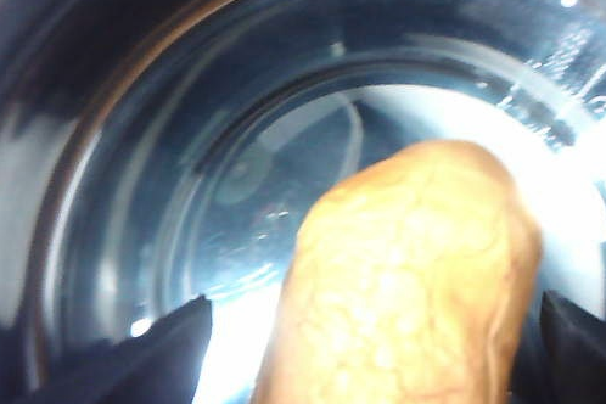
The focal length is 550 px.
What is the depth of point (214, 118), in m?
0.167
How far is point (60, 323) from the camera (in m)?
0.152
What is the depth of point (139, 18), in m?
0.141
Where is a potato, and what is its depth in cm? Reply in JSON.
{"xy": [397, 315], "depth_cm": 8.9}
